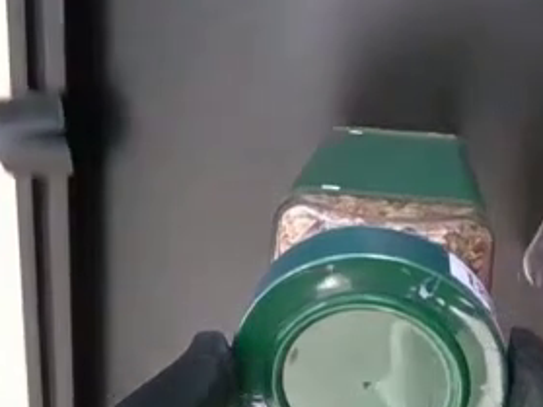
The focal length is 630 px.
Q: I'd like the distance from the camera to pixel 427,382.
A: 9.0cm
Q: What distance is the green lid seen at 372,376 from the camera at?
A: 9.1cm
Q: Camera-to-pixel 63,63 range?
A: 22.7cm
Q: what's the real distance pixel 63,63 to the green lid seen at 372,376
A: 17.7cm
Q: Let me know the depth of pixel 398,384.
A: 9.1cm
Q: Pixel 384,244 further away than pixel 244,217?
A: No
